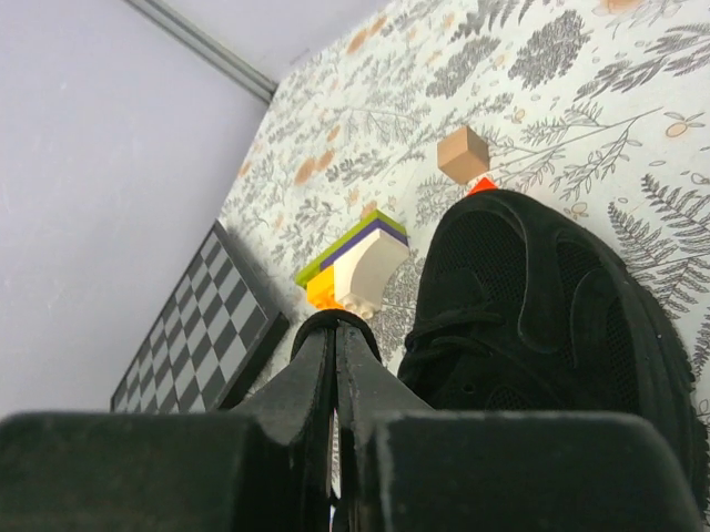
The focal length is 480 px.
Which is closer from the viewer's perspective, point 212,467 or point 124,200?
point 212,467

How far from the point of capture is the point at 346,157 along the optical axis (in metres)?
0.502

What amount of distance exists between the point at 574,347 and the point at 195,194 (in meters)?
0.760

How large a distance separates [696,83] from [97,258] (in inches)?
29.75

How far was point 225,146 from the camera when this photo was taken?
33.93 inches

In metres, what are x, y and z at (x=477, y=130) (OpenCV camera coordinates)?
(0.090, -0.100, 0.357)

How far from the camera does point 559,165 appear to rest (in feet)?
0.935

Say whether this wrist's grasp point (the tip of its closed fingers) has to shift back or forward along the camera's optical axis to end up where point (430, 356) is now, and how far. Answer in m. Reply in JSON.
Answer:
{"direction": "forward", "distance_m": 0.037}

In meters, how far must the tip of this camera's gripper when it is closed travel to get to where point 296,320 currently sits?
0.287

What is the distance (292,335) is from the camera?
0.422 metres

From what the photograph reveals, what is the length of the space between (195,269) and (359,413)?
2.008 ft

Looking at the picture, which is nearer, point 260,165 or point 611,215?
point 611,215

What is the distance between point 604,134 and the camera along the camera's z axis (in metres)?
0.271

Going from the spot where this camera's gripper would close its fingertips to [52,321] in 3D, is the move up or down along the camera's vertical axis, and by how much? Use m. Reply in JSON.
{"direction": "down", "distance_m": 0.063}

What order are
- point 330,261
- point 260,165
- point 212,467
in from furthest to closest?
point 260,165
point 330,261
point 212,467

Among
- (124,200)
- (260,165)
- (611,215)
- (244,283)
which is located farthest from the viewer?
(124,200)

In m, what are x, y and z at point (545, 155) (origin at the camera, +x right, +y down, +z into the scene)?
(0.116, -0.067, 0.297)

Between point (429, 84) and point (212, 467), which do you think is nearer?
point (212, 467)

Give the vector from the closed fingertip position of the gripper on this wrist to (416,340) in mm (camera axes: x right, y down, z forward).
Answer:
(31, 10, 47)

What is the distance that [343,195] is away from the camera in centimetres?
47.0

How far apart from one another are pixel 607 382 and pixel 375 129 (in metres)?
0.368

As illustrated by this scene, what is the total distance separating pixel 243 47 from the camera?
817 millimetres

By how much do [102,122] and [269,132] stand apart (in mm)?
263

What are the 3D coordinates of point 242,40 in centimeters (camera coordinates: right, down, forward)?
(-19.0, -38.0, 80.1)

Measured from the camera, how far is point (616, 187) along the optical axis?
9.85 inches

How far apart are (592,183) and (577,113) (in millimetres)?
56

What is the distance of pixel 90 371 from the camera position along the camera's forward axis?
28.42 inches
